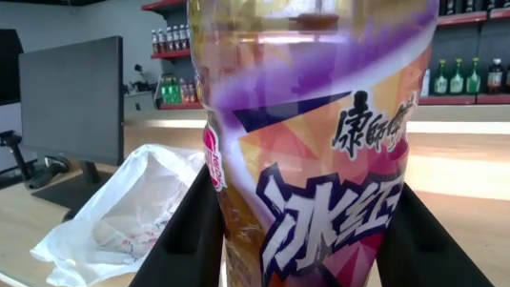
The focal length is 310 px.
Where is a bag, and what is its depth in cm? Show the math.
Pixel: (96, 247)
Edge pixels: (57, 285), (196, 151)
Size in pixels = sqrt((196 - 57)^2 + (285 - 151)^2) = 193 px
Actual size ≈ 32.9 cm
Distance from the camera = focal length * actual size / size in pixels = 310 * 32.9 / 193 = 52.8 cm
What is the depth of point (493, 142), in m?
0.505
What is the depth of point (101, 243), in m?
0.539
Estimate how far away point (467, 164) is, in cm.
53.8
